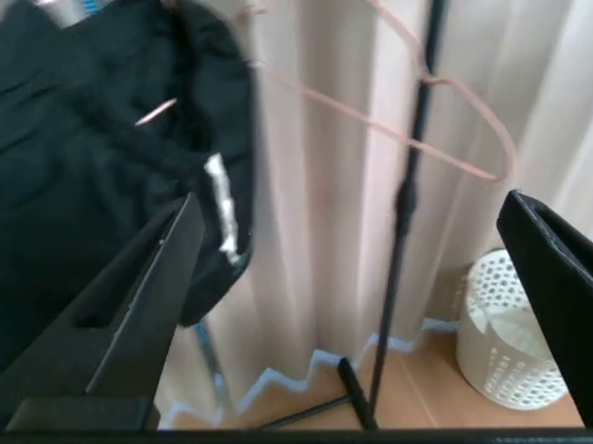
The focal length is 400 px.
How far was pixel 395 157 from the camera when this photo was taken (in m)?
0.87

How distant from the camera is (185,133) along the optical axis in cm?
46.8

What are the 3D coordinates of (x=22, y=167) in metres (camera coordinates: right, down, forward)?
(-0.212, -0.043, 0.326)

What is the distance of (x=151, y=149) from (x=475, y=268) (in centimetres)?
103.8

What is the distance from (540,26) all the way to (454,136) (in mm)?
245

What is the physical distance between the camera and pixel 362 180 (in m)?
0.78

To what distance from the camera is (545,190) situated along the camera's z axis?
1022 mm

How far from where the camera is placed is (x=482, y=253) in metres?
1.15

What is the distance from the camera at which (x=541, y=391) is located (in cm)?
103.5

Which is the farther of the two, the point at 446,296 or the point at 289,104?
the point at 446,296

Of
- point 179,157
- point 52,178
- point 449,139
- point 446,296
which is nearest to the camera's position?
point 52,178

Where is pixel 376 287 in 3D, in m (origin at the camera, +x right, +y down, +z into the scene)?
(0.229, 0.189, 1.144)

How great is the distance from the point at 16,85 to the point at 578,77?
3.172 ft

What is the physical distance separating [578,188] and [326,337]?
83.1cm

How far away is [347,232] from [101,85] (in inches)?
23.44

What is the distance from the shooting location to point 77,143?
14.06 inches

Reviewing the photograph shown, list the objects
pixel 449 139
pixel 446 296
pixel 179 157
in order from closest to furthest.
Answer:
pixel 179 157, pixel 449 139, pixel 446 296

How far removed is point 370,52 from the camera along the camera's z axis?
0.63m

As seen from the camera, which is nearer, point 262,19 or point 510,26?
point 262,19

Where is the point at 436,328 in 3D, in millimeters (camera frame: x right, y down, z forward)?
(490, 373, 1376)

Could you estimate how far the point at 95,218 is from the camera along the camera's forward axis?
374 mm

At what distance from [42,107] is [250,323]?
798mm
